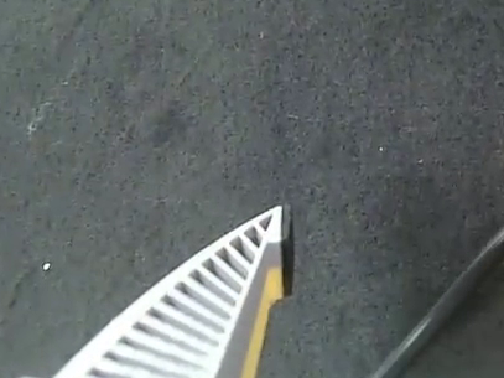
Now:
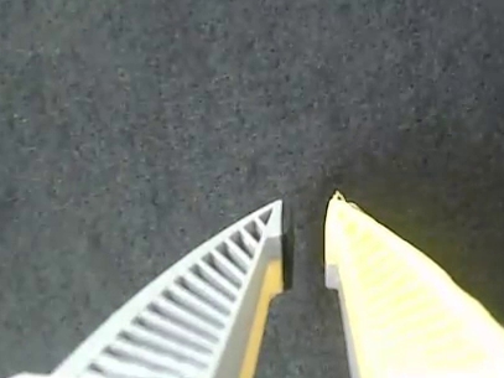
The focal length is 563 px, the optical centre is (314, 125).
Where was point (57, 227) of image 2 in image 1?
hidden
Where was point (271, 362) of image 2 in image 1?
out of view
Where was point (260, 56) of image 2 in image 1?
[351, 217]
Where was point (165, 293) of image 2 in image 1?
on the gripper
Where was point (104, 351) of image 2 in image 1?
on the gripper
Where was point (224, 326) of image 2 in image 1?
on the gripper
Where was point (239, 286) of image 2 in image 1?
on the gripper
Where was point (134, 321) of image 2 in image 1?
on the gripper
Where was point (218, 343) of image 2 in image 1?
on the gripper
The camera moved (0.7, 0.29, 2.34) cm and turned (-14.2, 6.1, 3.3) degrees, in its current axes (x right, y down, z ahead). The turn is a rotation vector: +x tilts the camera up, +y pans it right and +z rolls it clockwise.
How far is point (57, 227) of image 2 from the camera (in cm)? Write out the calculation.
In image 1: hidden, so can't triangulate
Depth by eye: about 15.1 cm
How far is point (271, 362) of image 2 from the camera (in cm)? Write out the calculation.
In image 1: out of view, so can't triangulate
Depth by eye: about 13.8 cm
